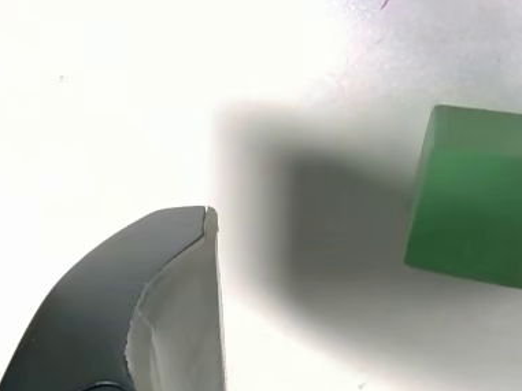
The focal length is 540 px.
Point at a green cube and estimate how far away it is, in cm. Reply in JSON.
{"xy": [503, 180], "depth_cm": 14.2}
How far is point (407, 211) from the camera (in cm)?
19.8
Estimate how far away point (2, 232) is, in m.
0.28
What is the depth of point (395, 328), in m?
0.23
